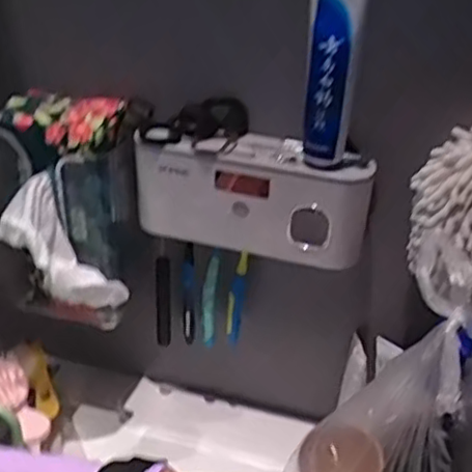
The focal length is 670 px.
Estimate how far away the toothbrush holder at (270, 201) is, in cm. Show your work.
Edges: (135, 167), (369, 212)
Physical span ~ 21.8 cm
Span in the image = sqrt((369 - 135)**2 + (212 - 167)**2) = 238 px
Distance from the camera = focal length * physical span / span in the image = 670 * 21.8 / 238 = 61.4 cm
